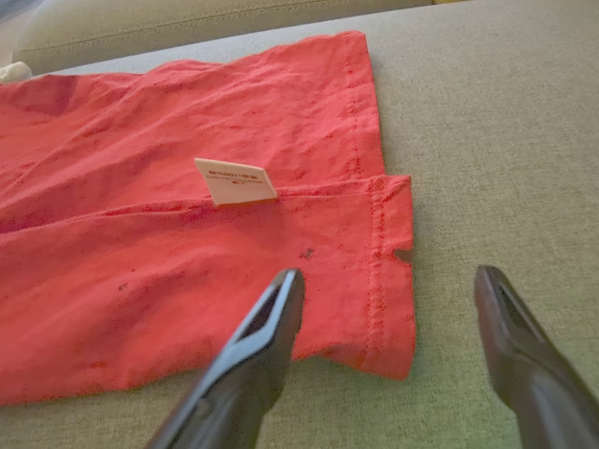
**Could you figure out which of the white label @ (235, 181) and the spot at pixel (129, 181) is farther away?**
the spot at pixel (129, 181)

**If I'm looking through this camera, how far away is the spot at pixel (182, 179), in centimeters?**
22.5 cm

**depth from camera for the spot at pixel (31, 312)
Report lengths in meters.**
0.188 m

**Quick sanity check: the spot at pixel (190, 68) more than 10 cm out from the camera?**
yep

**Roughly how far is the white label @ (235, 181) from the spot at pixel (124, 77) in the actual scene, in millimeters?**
155 mm

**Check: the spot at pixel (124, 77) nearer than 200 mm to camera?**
nope

